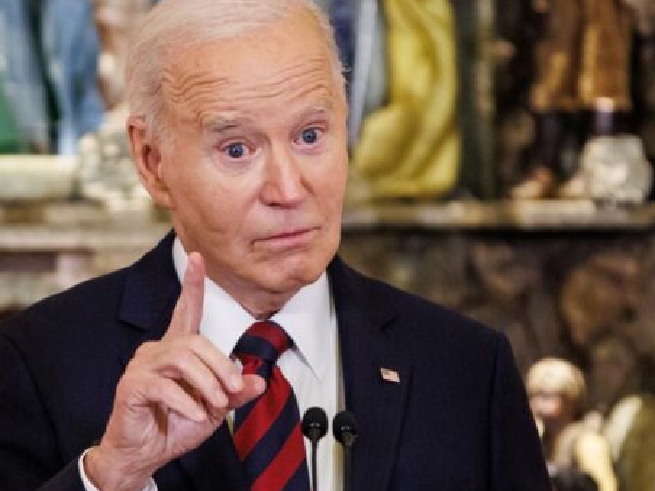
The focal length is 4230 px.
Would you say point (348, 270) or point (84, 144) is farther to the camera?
point (84, 144)

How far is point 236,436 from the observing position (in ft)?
16.6

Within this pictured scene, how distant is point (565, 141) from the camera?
65.5 feet

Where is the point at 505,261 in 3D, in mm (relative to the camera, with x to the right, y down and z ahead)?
(832, 75, 19821)

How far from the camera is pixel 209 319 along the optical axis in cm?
521

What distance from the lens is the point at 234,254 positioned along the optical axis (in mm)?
5042

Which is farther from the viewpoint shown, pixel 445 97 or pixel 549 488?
pixel 445 97

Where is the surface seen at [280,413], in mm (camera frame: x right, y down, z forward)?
(-56, 202, 5068)

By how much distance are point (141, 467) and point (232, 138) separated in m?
0.65

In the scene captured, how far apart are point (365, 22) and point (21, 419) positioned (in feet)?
47.1

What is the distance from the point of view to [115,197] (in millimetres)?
19026

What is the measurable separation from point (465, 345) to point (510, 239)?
1444 cm

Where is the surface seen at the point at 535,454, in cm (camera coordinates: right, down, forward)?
(26, 26, 537)

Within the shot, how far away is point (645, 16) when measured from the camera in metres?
19.6

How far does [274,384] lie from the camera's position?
515 cm

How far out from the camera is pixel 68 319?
17.4ft

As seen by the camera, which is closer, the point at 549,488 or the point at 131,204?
the point at 549,488

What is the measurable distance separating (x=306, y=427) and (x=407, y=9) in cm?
1478

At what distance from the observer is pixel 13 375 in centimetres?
515

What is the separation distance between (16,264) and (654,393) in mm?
3016

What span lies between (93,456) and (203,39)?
69cm
